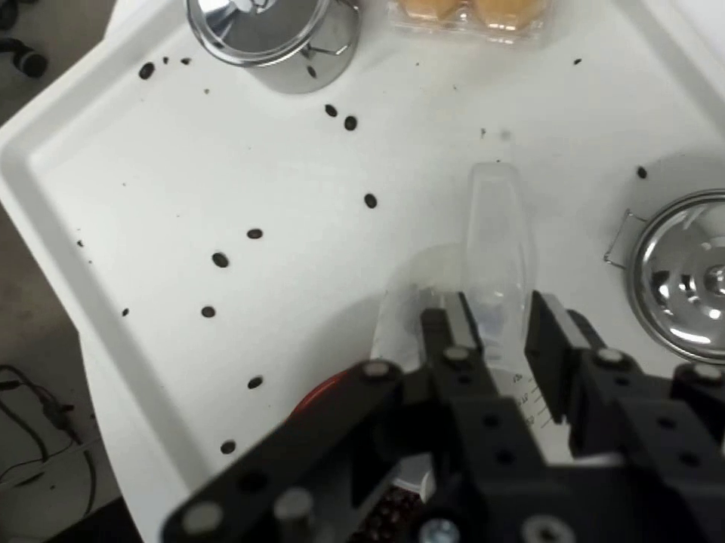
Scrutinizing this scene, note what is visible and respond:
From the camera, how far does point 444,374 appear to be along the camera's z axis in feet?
0.400

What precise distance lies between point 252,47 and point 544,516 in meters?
0.319

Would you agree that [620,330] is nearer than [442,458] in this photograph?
No

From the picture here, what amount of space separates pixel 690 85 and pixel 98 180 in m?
0.420

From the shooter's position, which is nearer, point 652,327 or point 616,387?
point 616,387

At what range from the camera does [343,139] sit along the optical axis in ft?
1.278

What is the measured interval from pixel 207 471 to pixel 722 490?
0.393 meters

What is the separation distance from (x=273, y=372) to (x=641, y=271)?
253mm

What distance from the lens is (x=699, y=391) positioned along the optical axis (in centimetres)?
11.2

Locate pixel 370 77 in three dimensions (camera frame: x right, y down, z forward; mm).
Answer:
(6, -135, 385)

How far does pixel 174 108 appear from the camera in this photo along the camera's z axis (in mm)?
420

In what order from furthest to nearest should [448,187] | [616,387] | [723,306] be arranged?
[448,187], [723,306], [616,387]

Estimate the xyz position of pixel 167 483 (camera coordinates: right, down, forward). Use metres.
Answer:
(-0.143, 0.156, 0.416)

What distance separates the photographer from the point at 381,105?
0.383 meters

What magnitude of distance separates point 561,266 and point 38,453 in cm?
142.8

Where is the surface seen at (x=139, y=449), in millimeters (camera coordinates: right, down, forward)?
(-169, 136, 433)

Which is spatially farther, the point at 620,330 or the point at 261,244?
the point at 261,244

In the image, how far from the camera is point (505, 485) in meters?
0.082

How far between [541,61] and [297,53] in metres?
0.159

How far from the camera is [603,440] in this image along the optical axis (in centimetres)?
10.9

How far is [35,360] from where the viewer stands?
4.432ft

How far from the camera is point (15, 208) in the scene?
0.432 m

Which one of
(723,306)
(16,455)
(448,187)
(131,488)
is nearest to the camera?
(723,306)
